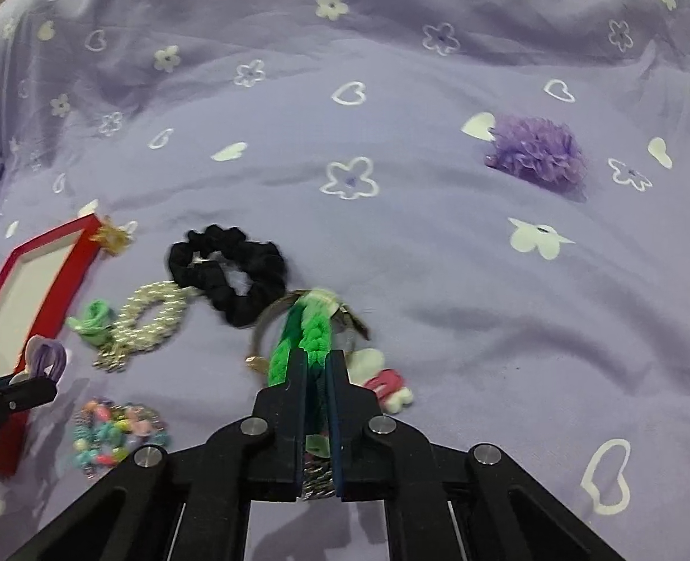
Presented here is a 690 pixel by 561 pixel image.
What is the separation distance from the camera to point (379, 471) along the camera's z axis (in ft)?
0.227

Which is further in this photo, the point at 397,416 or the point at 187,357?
the point at 187,357

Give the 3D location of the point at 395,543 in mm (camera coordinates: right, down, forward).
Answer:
(11, 48, 50)

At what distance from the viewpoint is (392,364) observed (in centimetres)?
16.6

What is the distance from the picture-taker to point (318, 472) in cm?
13.6

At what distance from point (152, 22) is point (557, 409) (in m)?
0.616

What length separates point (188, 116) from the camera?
0.377 meters

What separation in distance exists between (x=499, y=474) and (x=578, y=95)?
405mm

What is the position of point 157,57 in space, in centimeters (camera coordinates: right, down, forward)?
(-26.4, -32.4, 36.7)

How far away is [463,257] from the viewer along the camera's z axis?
190mm

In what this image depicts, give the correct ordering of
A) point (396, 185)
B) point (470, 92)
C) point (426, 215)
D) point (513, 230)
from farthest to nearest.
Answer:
point (470, 92) → point (396, 185) → point (426, 215) → point (513, 230)

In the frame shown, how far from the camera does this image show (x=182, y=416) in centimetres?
16.8

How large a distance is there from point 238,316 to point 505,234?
0.546ft

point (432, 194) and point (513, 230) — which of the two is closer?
point (513, 230)

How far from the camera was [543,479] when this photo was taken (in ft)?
0.365

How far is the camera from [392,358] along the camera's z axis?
0.552ft

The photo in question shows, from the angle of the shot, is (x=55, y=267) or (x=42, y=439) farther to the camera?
(x=55, y=267)

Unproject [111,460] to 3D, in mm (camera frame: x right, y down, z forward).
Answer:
(-135, 109, 149)

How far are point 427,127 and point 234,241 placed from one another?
0.200 meters

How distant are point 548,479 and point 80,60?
2.336ft

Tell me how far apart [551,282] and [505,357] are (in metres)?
0.049

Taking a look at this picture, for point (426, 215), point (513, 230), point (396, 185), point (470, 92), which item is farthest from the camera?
point (470, 92)

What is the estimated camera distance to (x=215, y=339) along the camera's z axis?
197mm
